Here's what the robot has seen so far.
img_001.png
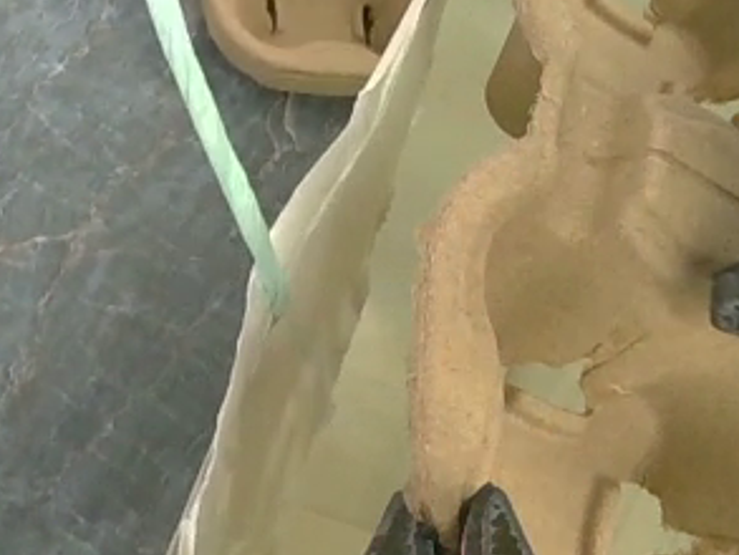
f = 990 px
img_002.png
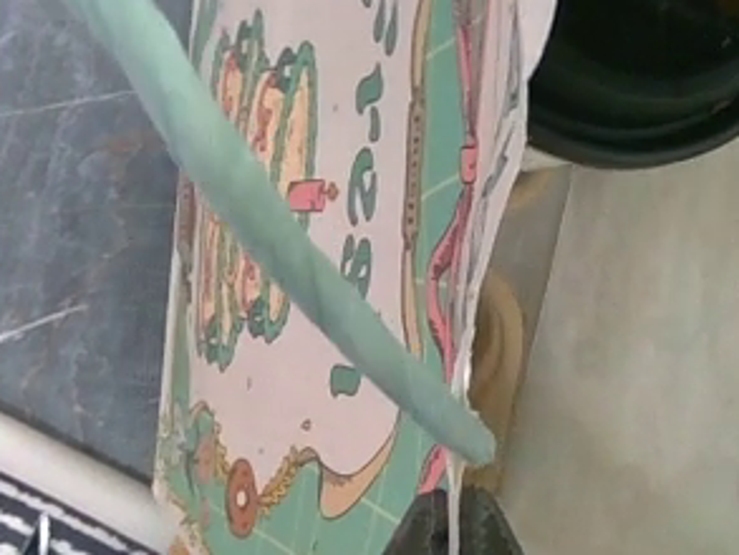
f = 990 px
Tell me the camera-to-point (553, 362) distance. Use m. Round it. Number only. 0.34
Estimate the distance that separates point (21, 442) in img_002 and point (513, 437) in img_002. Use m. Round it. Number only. 0.18
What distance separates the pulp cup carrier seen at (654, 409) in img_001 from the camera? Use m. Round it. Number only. 0.19
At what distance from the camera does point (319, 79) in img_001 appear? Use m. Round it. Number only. 0.43
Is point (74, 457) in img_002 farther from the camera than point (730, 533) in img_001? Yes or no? yes
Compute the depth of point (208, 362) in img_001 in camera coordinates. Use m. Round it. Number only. 0.43
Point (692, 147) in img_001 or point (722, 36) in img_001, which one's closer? point (692, 147) in img_001
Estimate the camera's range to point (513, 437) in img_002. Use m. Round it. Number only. 0.34
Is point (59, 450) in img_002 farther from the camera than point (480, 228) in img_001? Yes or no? yes
